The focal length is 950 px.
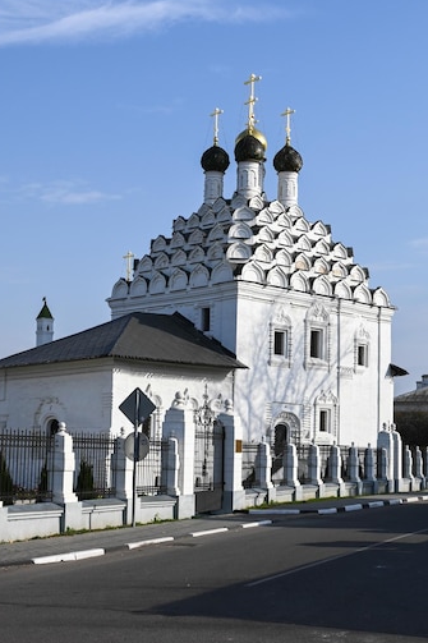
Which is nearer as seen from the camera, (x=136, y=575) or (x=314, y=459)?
(x=136, y=575)

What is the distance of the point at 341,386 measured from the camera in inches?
1592

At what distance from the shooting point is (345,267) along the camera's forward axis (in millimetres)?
42991

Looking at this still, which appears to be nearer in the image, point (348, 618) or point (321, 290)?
point (348, 618)

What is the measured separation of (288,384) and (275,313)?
288cm

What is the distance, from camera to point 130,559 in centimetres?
1287

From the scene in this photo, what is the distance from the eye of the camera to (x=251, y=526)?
18.3 meters

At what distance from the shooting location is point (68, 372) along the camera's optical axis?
107 ft

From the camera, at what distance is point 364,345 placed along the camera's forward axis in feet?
138

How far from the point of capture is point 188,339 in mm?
35305

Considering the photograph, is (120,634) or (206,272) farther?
(206,272)

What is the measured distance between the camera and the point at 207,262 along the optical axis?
1539 inches

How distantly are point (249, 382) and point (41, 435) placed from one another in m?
20.7

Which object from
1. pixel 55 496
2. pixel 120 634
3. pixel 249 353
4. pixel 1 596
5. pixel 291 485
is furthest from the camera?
pixel 249 353

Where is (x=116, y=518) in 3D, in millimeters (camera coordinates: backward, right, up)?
(-17251, -1774, -3595)

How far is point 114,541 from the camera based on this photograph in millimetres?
14718

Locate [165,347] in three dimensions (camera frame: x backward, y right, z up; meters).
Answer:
(-33.31, -1.71, -0.90)

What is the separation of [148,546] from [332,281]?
1084 inches

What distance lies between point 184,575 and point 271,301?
90.2 feet

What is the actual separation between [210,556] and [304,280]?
89.6 feet

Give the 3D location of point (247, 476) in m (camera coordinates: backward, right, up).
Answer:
(-24.61, 0.87, -4.04)

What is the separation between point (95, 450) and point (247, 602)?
10167mm

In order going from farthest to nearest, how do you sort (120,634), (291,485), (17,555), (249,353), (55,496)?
(249,353) > (291,485) > (55,496) > (17,555) > (120,634)
